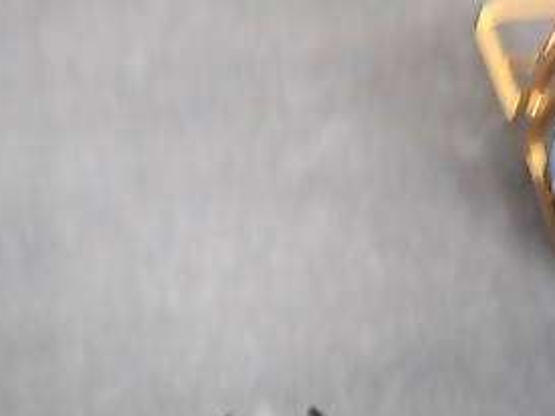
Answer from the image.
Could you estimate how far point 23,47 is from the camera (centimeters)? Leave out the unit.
38.3
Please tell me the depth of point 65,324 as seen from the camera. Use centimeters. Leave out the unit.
32.7
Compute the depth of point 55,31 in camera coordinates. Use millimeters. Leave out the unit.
389
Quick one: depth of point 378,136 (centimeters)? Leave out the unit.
38.1
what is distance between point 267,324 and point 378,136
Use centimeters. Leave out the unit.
9.7
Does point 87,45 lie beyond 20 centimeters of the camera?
Yes.
